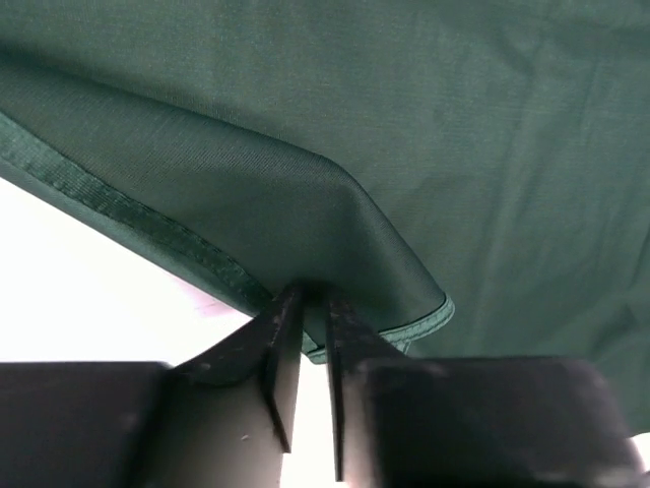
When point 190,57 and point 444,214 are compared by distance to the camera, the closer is point 190,57.
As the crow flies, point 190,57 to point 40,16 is 3.8cm.
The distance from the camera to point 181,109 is 11.5cm.
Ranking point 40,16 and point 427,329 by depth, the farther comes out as point 427,329.
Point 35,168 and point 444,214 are 14.8cm apart.
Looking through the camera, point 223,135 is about 11.3cm away.
